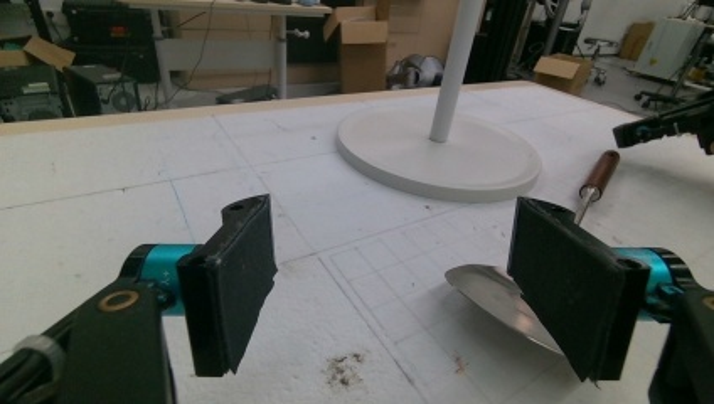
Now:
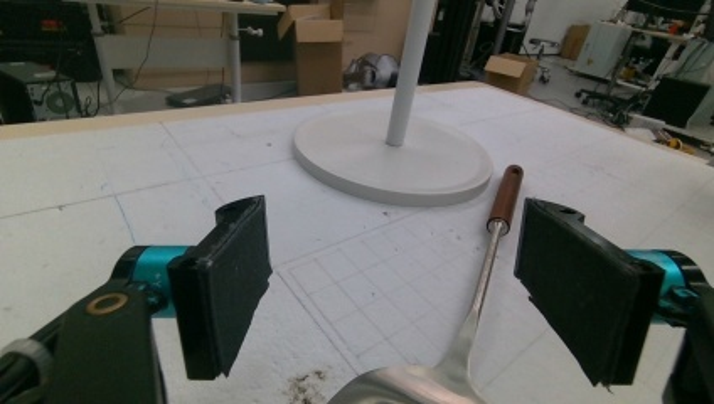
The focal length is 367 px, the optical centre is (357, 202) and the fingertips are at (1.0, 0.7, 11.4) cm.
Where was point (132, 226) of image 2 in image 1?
[185, 209]
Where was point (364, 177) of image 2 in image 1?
[406, 171]
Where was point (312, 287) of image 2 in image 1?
[352, 274]
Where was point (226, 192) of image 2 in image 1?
[272, 181]
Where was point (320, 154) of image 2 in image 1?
[363, 147]
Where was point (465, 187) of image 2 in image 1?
[511, 184]
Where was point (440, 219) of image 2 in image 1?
[483, 215]
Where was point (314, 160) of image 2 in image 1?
[357, 154]
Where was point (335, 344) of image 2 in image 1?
[374, 329]
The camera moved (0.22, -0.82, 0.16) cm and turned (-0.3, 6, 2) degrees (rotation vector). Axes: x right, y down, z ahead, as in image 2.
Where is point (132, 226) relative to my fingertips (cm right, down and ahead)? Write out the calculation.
Match in image 1: (185, 209)
Lens distortion: small
Without the rotation = (185, 209) rotated by (0.3, -6, -2) degrees = (136, 214)
Shift in y = 214 - 226 = -12 px
Pixels from centre = 214 - 202 = 12 px
Depth = (focal length · move down - pixels from centre · move ahead) / shift = (367 · (-0.82) - 12 · 0.16) / (-12) = (-300.94 - 1.92) / (-12) = -302.86 / (-12) = 25.2 cm
Right of the camera ≈ -15.6 cm
Down from the camera ≈ 1.7 cm
Offset = (right, down, depth) - fingertips = (-15.6, 1.7, 25.2) - (1.0, 0.7, 11.4) = (-16.6, 1.0, 13.8) cm
Is that point where the fingertips would close? no
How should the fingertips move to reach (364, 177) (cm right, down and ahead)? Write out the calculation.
Match in image 1: (406, 171)
Lens distortion: small
Without the rotation = (406, 171) rotated by (0.3, -6, -2) degrees = (366, 168)
Shift in y = 168 - 177 = -9 px, too small to triangulate
Depth ≈ 32.1 cm
Right of the camera = (x - centre x) · depth / focal length = (364 - 357) · 32.1 / 367 = 0.6 cm
Down from the camera = (y - centre y) · depth / focal length = (177 - 202) · 32.1 / 367 = -2.2 cm
Offset = (right, down, depth) - fingertips = (0.6, -2.2, 32.1) - (1.0, 0.7, 11.4) = (-0.4, -2.9, 20.7) cm
Is that point where the fingertips would close? no
